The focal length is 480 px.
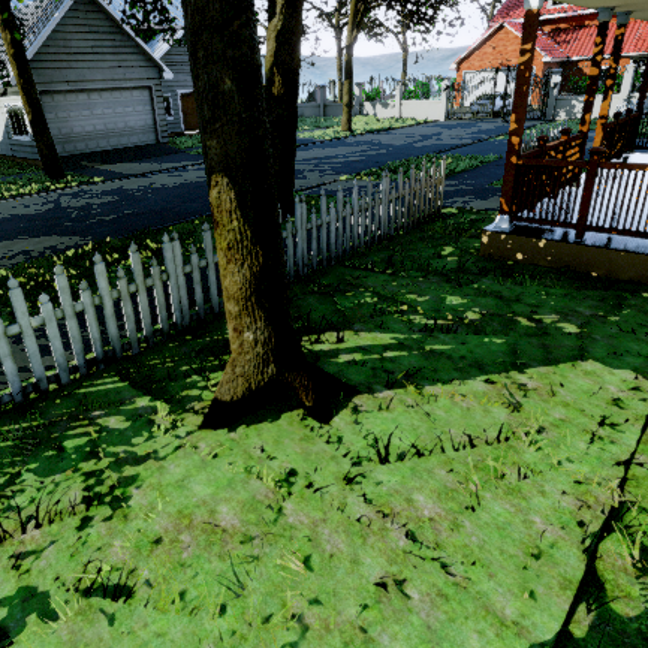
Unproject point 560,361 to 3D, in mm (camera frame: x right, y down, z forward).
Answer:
(1998, 301, 4406)

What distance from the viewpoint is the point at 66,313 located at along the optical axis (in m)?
4.05

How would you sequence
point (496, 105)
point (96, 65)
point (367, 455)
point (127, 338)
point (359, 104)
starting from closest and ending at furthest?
point (367, 455) → point (127, 338) → point (96, 65) → point (496, 105) → point (359, 104)

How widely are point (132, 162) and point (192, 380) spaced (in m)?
17.1

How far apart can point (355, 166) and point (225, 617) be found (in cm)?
1505

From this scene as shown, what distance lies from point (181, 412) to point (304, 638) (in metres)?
1.98

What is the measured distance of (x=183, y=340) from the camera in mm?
4964

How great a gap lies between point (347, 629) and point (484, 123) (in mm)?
29811

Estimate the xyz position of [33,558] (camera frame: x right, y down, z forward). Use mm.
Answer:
(-1626, 1305, 2593)

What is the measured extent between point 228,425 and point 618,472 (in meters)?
2.56

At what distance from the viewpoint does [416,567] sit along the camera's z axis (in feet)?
8.57

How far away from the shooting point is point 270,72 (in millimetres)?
8695

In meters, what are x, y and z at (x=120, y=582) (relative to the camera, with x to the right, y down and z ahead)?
(-1.07, 1.34, 2.48)

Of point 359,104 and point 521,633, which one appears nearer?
point 521,633

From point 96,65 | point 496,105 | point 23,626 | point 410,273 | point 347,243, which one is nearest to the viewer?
point 23,626

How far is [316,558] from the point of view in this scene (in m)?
2.64

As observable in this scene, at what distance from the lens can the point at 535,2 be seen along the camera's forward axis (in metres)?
5.49

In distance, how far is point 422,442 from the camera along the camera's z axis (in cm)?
347

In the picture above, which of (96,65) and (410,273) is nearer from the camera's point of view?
(410,273)

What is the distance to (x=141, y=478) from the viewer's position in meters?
3.14

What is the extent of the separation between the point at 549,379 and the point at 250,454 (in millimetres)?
2507

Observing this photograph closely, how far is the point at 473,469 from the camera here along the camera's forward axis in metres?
3.25

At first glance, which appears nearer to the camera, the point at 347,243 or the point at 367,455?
the point at 367,455
